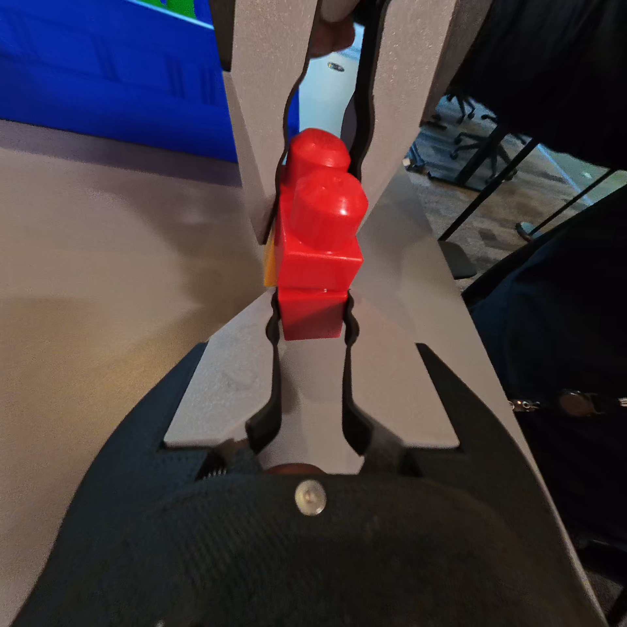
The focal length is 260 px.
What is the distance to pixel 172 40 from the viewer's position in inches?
7.33

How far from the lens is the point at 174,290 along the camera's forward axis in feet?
0.618

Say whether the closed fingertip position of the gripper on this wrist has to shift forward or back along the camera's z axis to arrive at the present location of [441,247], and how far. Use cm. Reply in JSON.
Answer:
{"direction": "forward", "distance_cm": 42.0}

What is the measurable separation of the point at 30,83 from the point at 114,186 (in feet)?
0.288

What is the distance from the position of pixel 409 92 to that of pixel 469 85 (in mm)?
241

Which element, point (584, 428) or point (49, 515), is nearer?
point (49, 515)

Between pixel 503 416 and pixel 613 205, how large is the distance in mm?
283

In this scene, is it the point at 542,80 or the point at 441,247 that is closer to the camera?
the point at 542,80

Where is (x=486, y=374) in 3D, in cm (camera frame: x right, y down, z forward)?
(15.1, 5.3, 23.0)

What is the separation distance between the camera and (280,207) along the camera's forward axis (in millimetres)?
108

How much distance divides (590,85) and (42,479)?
1.611 feet

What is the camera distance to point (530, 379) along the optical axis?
308 mm

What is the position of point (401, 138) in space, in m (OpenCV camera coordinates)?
(0.037, -0.074, 0.111)

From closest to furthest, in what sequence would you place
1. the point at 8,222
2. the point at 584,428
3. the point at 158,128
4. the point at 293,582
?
the point at 293,582
the point at 8,222
the point at 158,128
the point at 584,428

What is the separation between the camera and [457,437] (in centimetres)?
6.4

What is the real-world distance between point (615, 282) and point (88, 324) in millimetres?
461

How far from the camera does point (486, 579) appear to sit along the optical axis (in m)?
0.041

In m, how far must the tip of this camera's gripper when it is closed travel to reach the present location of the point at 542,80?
0.313

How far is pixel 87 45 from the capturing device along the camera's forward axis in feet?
0.605

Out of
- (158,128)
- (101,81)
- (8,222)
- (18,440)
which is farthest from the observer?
(158,128)

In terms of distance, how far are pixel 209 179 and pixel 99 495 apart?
269 millimetres

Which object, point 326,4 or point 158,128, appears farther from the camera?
point 158,128

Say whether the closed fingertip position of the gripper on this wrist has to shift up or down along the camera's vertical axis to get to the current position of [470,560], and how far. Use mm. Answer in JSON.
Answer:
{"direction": "down", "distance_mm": 54}

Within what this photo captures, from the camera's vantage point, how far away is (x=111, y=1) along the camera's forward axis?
0.167 m

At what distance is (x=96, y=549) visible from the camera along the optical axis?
0.046 metres

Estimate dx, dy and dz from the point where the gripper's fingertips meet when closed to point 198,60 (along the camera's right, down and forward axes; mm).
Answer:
(-86, -175, 45)

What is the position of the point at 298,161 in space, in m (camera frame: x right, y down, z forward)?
(-0.006, -0.062, 0.107)
